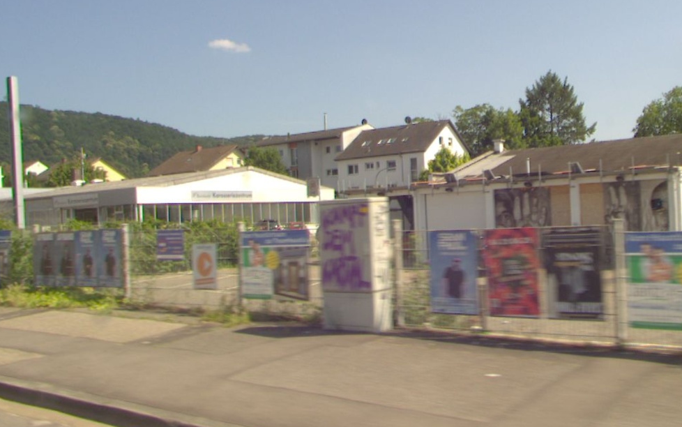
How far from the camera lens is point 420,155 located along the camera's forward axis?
78.5 m

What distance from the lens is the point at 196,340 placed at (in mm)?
7823

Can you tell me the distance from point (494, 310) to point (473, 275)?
421mm

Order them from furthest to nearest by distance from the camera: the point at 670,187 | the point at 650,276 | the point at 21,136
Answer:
the point at 21,136 > the point at 670,187 > the point at 650,276

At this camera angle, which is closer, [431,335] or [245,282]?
[431,335]

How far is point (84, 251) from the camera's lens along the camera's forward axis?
1162 centimetres

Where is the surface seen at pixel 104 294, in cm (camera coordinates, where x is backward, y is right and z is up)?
(-1126, -357, -121)

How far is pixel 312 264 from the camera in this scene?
8.47 metres

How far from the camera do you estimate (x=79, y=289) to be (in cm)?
1157

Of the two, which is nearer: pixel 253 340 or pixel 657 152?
pixel 253 340

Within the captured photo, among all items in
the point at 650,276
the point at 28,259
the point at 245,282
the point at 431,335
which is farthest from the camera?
the point at 28,259

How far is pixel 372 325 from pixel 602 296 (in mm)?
2497

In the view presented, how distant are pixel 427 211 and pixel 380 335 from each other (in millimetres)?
23626

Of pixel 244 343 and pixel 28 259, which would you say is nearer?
pixel 244 343

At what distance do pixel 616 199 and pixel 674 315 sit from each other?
2071 centimetres

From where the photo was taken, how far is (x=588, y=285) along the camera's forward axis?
6160mm

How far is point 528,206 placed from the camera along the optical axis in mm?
27263

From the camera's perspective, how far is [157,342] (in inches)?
308

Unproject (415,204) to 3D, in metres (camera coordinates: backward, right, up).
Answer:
(-30.57, 3.39, 0.36)

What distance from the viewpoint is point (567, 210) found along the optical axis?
1030 inches

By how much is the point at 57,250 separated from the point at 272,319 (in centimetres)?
508

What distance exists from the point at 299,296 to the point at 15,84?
21.4 metres

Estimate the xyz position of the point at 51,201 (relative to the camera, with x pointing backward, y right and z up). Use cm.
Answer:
(-5844, -2252, 85)
